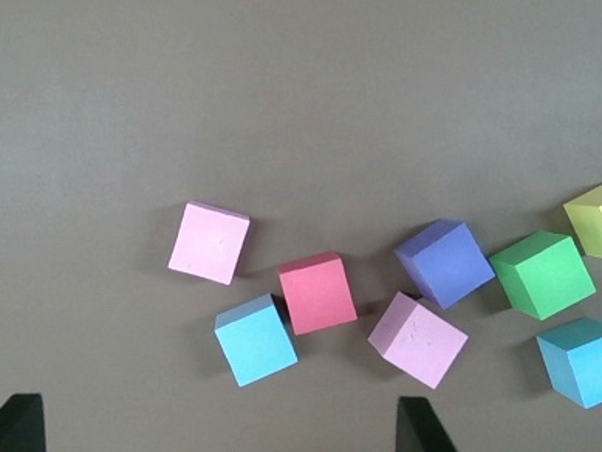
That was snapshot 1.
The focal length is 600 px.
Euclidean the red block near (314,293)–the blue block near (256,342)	3 inches
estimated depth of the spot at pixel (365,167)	24 inches
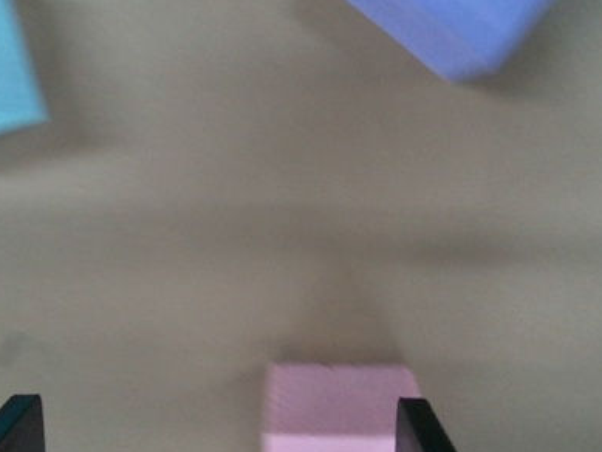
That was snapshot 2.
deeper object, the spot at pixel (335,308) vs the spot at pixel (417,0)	the spot at pixel (335,308)
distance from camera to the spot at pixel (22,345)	11 inches
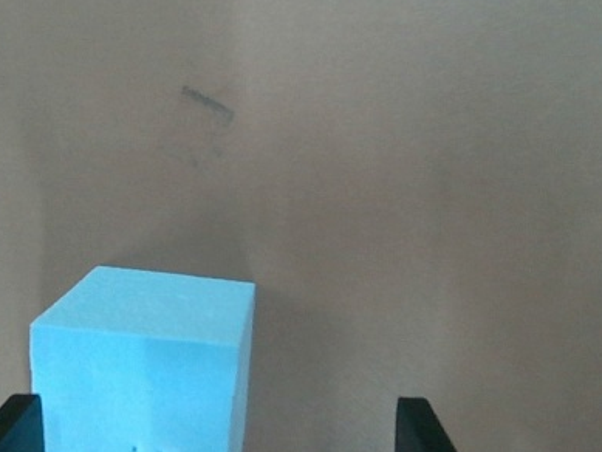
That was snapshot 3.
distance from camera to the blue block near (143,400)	6 inches
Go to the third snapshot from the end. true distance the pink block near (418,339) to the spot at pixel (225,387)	8 inches
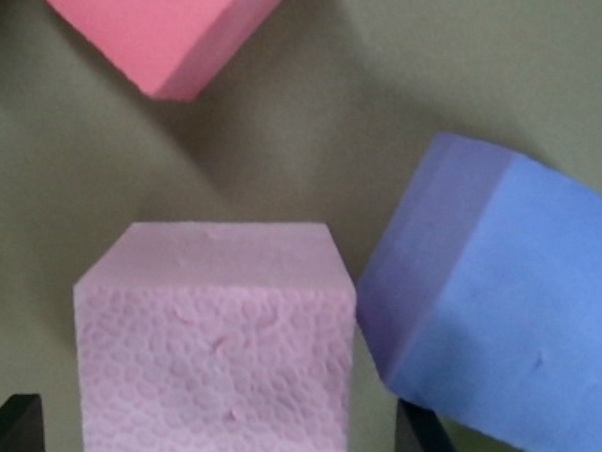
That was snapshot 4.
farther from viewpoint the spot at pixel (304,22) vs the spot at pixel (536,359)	the spot at pixel (304,22)
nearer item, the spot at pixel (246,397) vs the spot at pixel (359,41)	the spot at pixel (246,397)
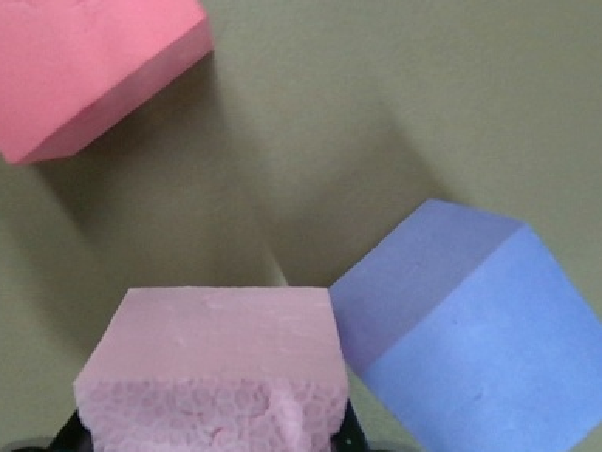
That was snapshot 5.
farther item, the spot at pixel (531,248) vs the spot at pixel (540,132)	the spot at pixel (540,132)
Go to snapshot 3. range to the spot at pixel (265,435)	9 inches
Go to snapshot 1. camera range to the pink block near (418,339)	23 inches
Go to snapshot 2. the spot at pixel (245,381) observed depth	11 inches
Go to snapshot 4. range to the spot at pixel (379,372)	6 inches
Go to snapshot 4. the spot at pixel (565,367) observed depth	5 inches
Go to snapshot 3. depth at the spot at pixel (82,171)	8 inches
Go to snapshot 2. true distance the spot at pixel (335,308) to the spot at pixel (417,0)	5 inches
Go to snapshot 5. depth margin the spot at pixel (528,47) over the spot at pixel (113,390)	4 inches
